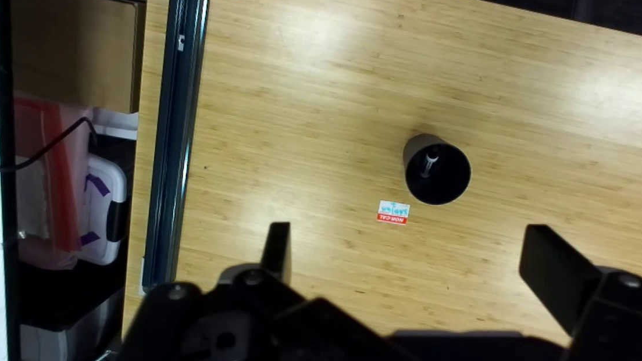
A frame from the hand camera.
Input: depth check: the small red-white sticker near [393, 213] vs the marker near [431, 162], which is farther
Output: the small red-white sticker
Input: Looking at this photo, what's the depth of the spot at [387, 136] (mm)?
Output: 701 millimeters
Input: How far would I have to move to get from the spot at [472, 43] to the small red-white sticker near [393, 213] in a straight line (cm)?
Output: 30.0 centimeters
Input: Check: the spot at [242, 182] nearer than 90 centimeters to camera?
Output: yes
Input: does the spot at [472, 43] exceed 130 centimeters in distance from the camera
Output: no
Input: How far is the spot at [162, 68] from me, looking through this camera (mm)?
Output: 688 millimeters
